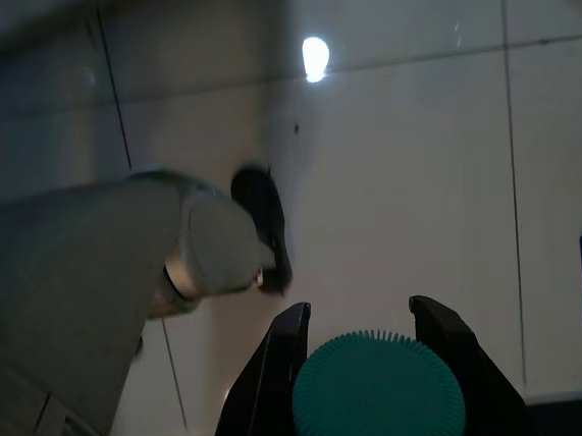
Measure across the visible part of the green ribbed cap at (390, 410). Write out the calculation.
Actual size: about 2.8 cm
Edge pixels: (294, 410), (464, 410)
Size in the image = 464 - 294 = 170 px
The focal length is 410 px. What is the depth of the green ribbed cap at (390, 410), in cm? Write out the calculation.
Depth = focal length * actual size / size in the image = 410 * 2.8 / 170 = 6.8 cm
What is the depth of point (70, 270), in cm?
15.4
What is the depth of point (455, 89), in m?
0.617
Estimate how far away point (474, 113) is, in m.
0.622
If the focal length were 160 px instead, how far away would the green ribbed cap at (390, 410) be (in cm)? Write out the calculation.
Depth = focal length * actual size / size in the image = 160 * 2.8 / 170 = 2.6 cm
